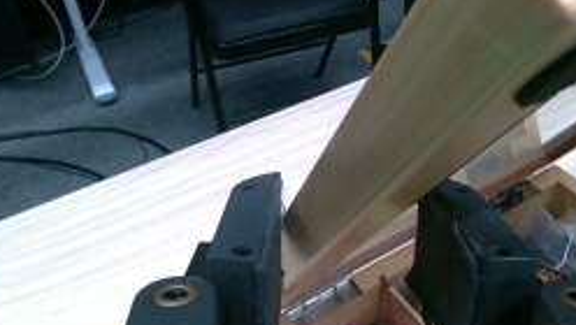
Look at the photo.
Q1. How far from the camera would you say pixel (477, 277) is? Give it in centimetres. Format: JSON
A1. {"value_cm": 7.3}

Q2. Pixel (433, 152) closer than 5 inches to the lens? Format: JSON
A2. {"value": true}

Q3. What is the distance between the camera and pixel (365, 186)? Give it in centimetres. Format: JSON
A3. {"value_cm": 7.7}

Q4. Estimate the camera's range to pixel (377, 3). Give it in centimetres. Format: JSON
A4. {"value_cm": 121.0}

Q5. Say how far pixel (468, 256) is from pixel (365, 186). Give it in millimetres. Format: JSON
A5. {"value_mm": 20}

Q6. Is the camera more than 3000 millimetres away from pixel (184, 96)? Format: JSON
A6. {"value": false}

